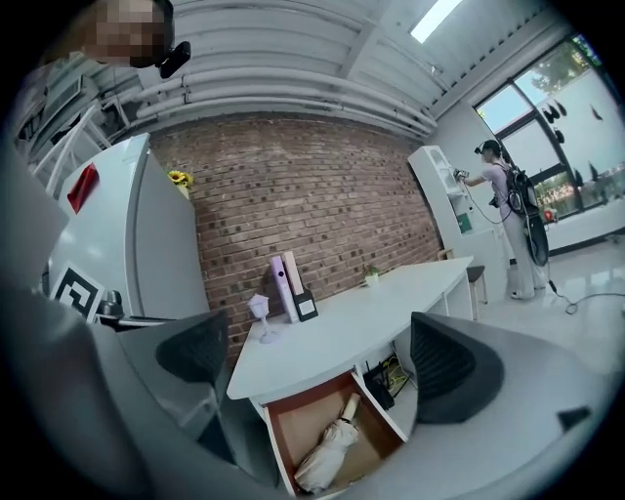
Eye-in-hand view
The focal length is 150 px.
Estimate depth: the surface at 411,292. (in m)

about 0.590 m

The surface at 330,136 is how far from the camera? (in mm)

about 1342 mm

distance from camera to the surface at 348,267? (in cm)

about 105.7 cm

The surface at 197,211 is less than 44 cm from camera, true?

no

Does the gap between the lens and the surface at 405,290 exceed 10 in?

yes

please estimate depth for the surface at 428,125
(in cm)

about 172.5 cm

